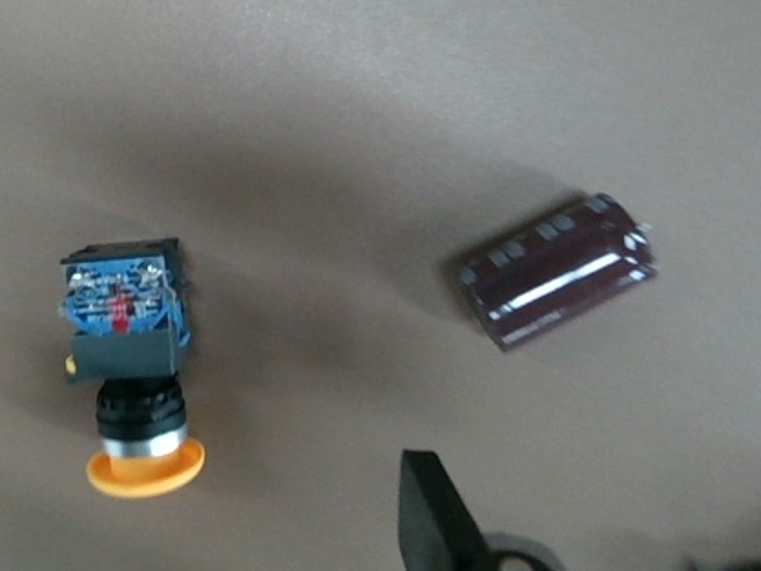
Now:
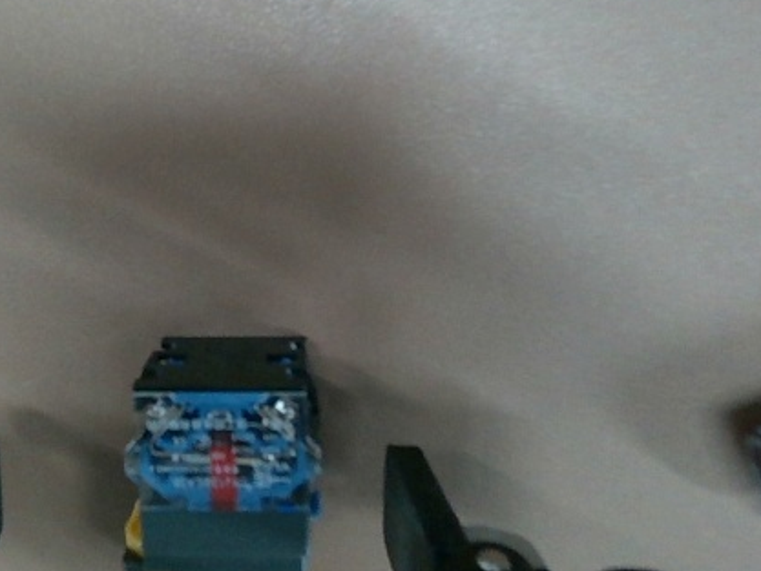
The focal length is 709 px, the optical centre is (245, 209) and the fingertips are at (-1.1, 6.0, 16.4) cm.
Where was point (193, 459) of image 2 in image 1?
[99, 303]
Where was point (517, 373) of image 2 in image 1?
[314, 247]
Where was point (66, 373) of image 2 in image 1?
[24, 270]
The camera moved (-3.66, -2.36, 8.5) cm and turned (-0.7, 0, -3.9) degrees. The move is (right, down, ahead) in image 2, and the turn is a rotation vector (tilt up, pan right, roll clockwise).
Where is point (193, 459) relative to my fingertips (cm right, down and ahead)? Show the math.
In image 1: (99, 303)
Lens distortion: small
Corrected for the turn = (99, 303) rotated by (0.7, 0, 3.9) degrees = (93, 284)
Shift in y = 284 - 459 = -175 px
Pixels from centre = 284 - 209 = 75 px
Depth = (focal length · move down - pixels from centre · move ahead) / shift = (709 · (-2.36) - 75 · 8.5) / (-175) = (-1673.24 - 637.5) / (-175) = -2310.74 / (-175) = 13.2 cm
Right of the camera = (x - centre x) · depth / focal length = (193 - 245) · 13.2 / 709 = -1.0 cm
Down from the camera = (y - centre y) · depth / focal length = (459 - 209) · 13.2 / 709 = 4.7 cm
From the fingertips = (right, down, depth) - fingertips = (-1.0, 4.7, 13.2) - (-1.1, 6.0, 16.4) = (0.1, -1.3, -3.2) cm
Between the fingers? maybe
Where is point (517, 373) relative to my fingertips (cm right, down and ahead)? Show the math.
In image 1: (314, 247)
Lens distortion: small
Corrected for the turn = (314, 247) rotated by (0.7, 0, 3.9) degrees = (312, 243)
Shift in x = 312 - 517 = -205 px
Pixels from centre = 312 - 245 = 67 px
Depth = (focal length · move right - pixels from centre · move ahead) / shift = (709 · (-3.66) - 67 · 8.5) / (-205) = (-2594.94 - 569.5) / (-205) = -3164.44 / (-205) = 15.4 cm
Right of the camera = (x - centre x) · depth / focal length = (517 - 245) · 15.4 / 709 = 5.9 cm
Down from the camera = (y - centre y) · depth / focal length = (373 - 209) · 15.4 / 709 = 3.6 cm
From the fingertips = (right, down, depth) - fingertips = (5.9, 3.6, 15.4) - (-1.1, 6.0, 16.4) = (7.0, -2.4, -1.0) cm
Between the fingers? no
